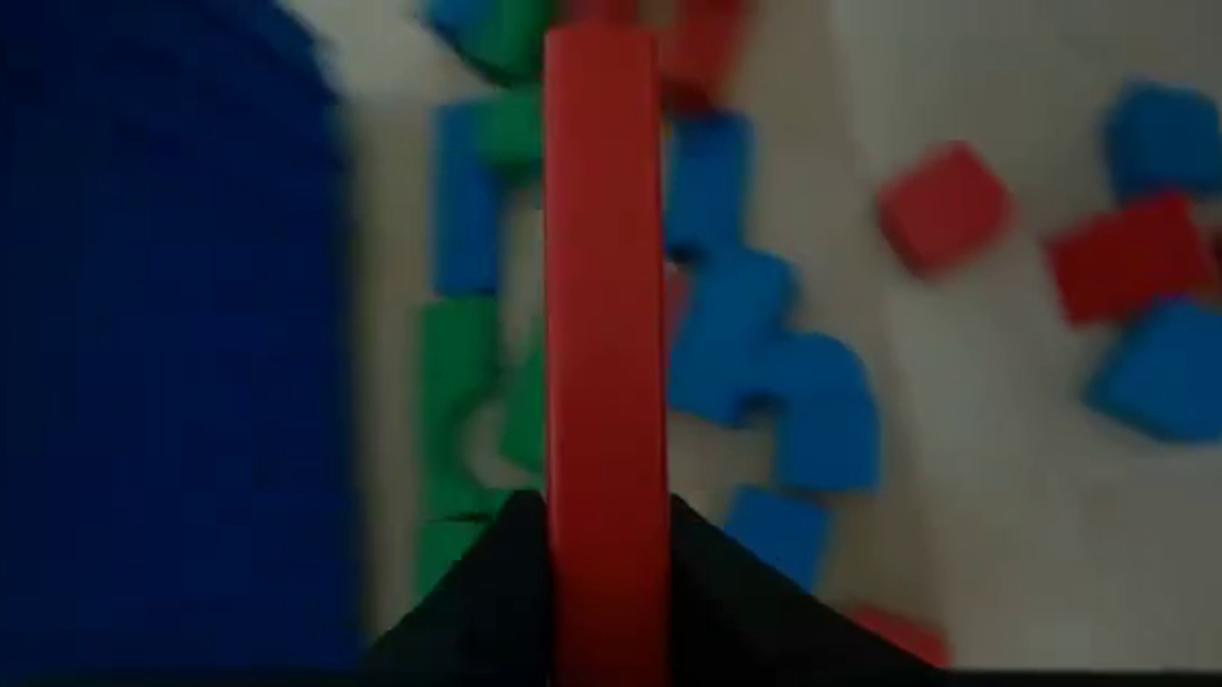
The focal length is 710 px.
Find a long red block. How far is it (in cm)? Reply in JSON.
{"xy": [606, 434], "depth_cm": 8.4}
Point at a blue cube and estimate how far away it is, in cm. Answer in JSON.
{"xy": [1166, 141], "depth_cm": 20.7}
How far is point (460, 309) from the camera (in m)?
0.293
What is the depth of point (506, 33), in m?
0.298
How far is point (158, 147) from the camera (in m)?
0.232
